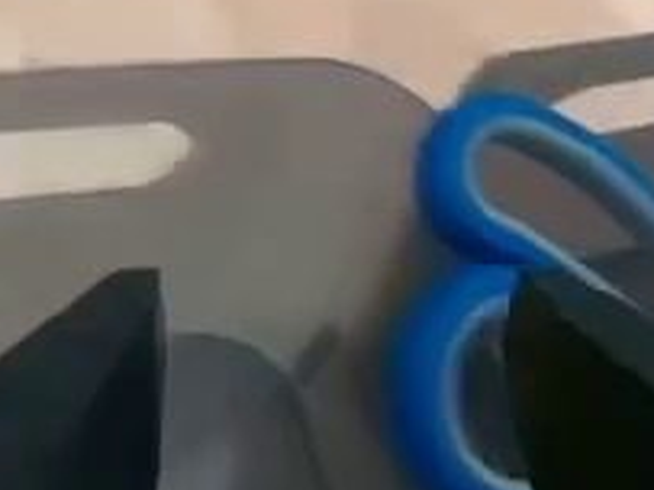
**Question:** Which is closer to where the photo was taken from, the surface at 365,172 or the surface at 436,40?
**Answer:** The surface at 365,172

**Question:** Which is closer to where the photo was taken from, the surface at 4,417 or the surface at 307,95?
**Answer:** The surface at 4,417

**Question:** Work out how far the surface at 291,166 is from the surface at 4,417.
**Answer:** Approx. 15.0cm

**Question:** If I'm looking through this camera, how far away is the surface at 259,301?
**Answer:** Approx. 24.5cm

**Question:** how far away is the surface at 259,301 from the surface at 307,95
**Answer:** Approx. 5.9cm

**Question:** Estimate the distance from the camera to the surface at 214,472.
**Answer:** Approx. 23.8cm

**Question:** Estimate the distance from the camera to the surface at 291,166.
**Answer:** Approx. 21.8cm

